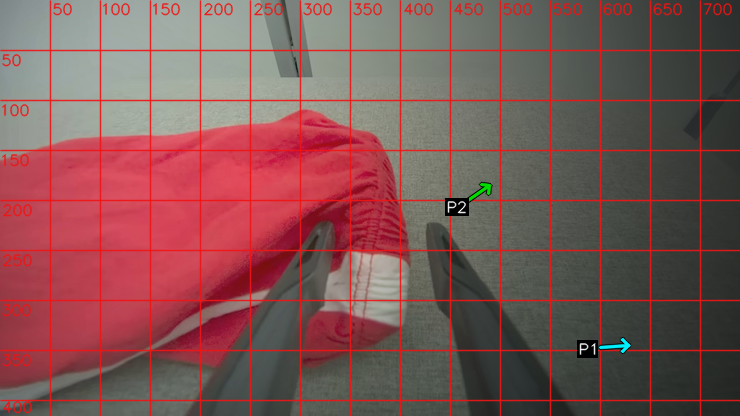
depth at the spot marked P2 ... 19.8 cm
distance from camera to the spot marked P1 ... 12.6 cm
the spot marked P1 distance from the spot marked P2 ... 11.2 cm
